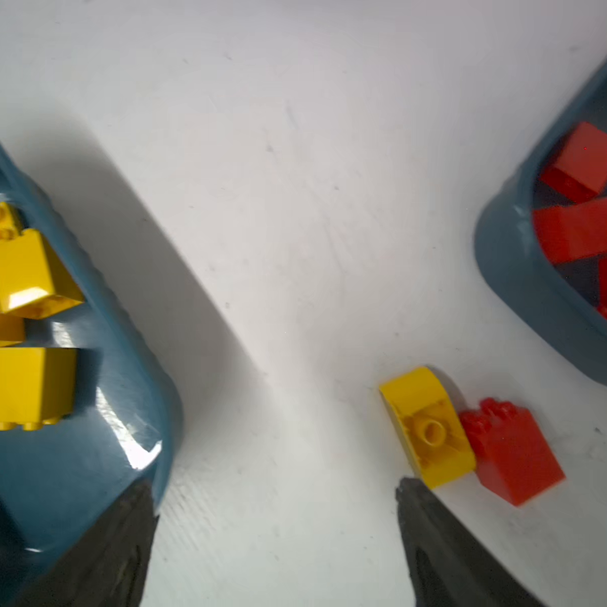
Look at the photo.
Which way should the red lego near [520, 471] slide to get closer to the centre of the photo, left or right? left
Sharing only one half of the picture, right or left, which half would mostly leave out the red lego near [520, 471]? left
